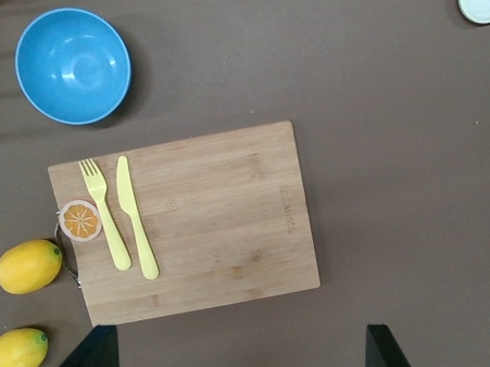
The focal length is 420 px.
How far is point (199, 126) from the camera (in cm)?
56.4
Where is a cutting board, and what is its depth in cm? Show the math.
Pixel: (221, 197)
Edge pixels: (73, 246), (305, 203)
Apparent size = √((305 − 73)² + (246 − 203)²) = 236 px
Actual size ≈ 32.1 cm
Distance from the camera = focal length × actual size / apparent size = 420 × 32.1 / 236 = 57.1 cm
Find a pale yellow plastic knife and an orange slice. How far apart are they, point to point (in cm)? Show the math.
Pale yellow plastic knife: pixel (125, 187), depth ≈ 55.8 cm
Orange slice: pixel (78, 216), depth ≈ 56.2 cm
Difference in the image plane ≈ 7.5 cm
Depth difference = 56.2 − 55.8 = 0.4 cm
Total distance = √(difference in the image plane² + depth difference²) = √(7.5² + 0.4²) = 7.5 cm
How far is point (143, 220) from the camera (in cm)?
56.9
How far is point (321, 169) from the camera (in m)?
0.579
